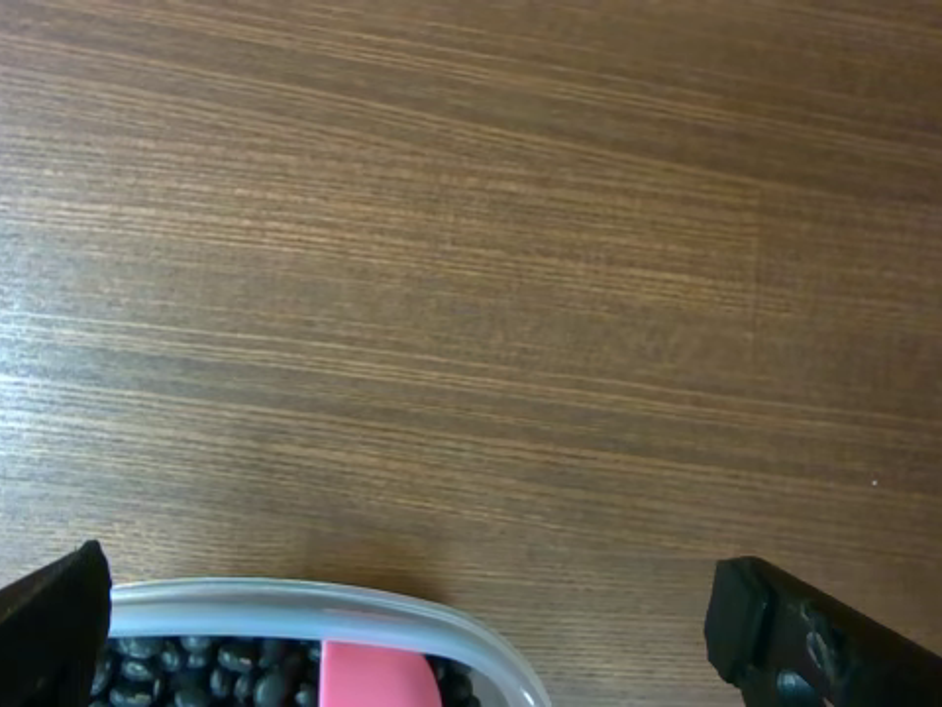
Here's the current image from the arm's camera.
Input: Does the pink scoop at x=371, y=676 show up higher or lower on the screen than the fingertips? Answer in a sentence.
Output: The pink scoop at x=371, y=676 is lower in the picture.
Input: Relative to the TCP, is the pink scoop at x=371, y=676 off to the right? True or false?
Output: false
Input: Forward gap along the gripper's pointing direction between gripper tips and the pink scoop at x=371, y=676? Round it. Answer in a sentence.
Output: The pink scoop at x=371, y=676 lies ahead of the gripper tips, along the gripper axis, by 0.05 meters.
